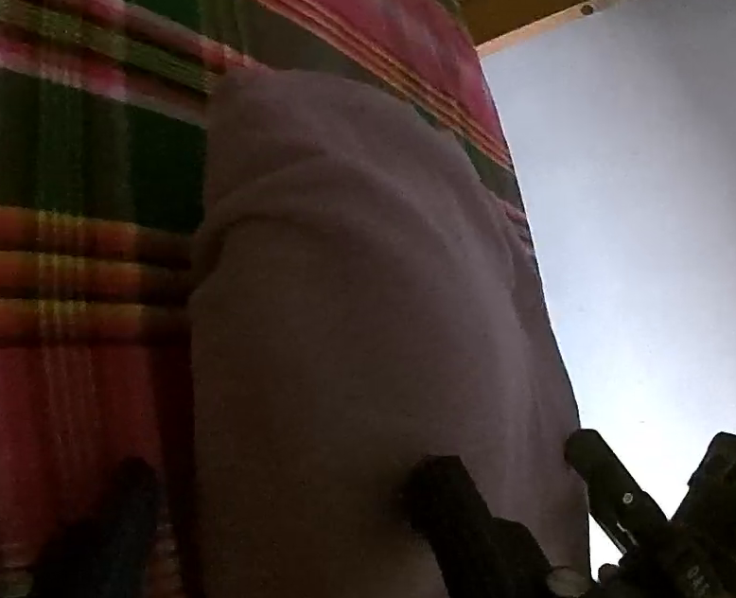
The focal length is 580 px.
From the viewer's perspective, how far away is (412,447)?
136 mm

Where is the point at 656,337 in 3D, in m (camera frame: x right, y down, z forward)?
(0.619, 0.077, 1.135)

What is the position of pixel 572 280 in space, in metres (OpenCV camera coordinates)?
(0.459, -0.042, 1.246)

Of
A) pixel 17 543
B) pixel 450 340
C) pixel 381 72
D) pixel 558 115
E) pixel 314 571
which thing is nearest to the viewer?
pixel 17 543

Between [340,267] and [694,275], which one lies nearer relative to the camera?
[340,267]

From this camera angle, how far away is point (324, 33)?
0.274 m

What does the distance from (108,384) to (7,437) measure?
3.0cm

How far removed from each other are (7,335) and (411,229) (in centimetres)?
10.2

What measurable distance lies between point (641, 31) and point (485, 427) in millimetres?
1341

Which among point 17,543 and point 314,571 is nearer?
point 17,543

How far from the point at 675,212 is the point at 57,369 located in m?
1.258

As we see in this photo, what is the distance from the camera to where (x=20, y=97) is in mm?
123

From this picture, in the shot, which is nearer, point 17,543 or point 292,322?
point 17,543

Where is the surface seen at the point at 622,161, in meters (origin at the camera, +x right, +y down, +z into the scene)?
(0.571, -0.303, 1.184)

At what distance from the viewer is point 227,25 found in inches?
8.12

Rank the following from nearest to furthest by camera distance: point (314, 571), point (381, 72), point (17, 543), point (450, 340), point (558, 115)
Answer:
1. point (17, 543)
2. point (314, 571)
3. point (450, 340)
4. point (381, 72)
5. point (558, 115)

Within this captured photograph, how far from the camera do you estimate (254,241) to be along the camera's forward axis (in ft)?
0.460

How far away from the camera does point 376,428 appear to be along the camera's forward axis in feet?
0.436

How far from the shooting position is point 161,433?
139 mm

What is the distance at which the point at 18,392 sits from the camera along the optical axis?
0.108 meters

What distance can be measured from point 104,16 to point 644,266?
3.974ft

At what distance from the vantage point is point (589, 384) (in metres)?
1.212

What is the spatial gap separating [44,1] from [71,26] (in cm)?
1.2
